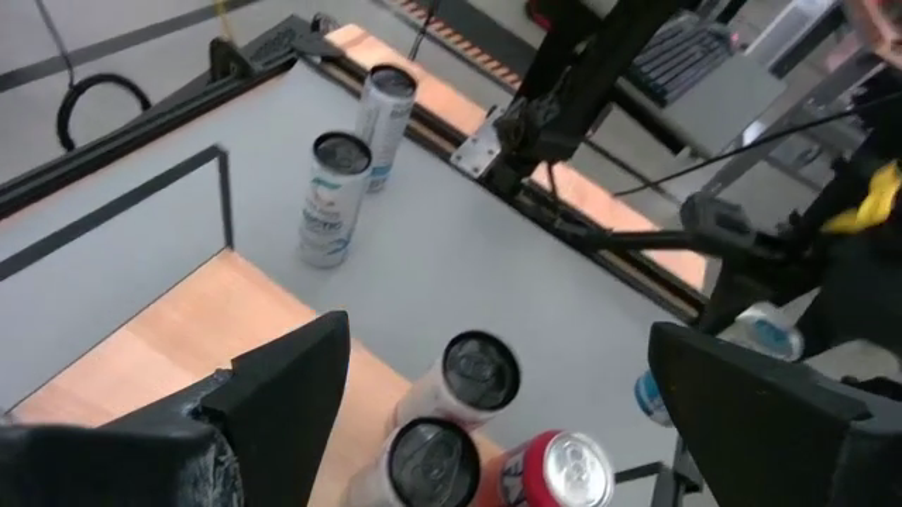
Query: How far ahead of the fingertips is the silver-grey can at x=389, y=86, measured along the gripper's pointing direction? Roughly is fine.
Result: About 43 centimeters.
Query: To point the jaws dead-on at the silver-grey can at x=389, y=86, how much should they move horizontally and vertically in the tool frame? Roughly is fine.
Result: Move 8 centimeters left and 6 centimeters up.
